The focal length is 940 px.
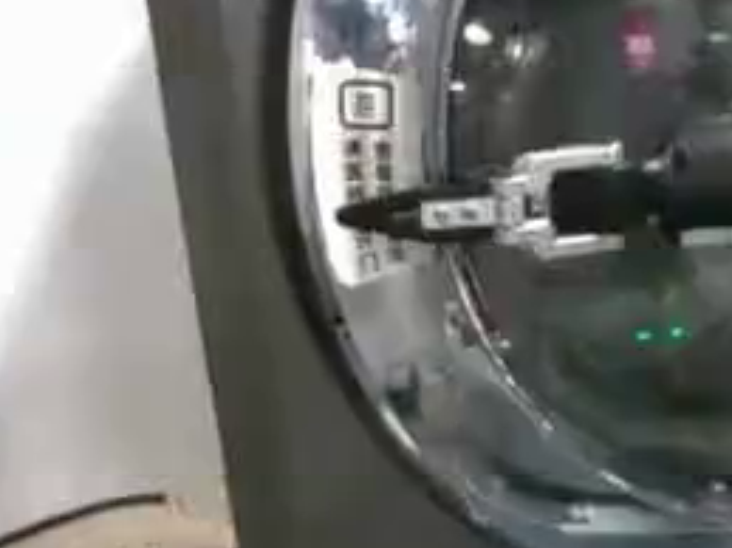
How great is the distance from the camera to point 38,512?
1.32 m

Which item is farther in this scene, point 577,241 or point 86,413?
point 86,413

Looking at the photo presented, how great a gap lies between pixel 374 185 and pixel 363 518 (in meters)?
0.20

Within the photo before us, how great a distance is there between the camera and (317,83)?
1.646 ft

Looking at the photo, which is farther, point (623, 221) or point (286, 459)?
point (286, 459)

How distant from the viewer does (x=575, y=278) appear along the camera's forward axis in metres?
0.55

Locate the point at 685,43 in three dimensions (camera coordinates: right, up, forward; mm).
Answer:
(185, 135, 531)

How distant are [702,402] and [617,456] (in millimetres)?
71

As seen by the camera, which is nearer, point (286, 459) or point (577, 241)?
point (577, 241)

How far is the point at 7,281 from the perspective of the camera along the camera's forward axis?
1285mm

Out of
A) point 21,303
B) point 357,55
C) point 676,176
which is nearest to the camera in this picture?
point 676,176

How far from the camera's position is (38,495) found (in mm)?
1317

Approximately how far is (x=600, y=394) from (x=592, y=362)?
20mm

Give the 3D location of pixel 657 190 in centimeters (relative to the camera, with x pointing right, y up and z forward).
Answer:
(10.9, 3.2, 34.3)

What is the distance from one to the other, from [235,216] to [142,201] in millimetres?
763

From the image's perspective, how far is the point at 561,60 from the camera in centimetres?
53.8

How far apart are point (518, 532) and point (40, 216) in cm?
91.6

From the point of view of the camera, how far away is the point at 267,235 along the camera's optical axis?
0.53m

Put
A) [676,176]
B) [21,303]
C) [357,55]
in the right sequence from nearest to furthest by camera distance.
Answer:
[676,176], [357,55], [21,303]

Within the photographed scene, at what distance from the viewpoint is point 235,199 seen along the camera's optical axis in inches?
21.13

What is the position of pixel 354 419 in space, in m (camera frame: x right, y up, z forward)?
(-0.005, -0.084, 0.547)

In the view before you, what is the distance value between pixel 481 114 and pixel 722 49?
0.480 feet

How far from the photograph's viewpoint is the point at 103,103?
1.26 m
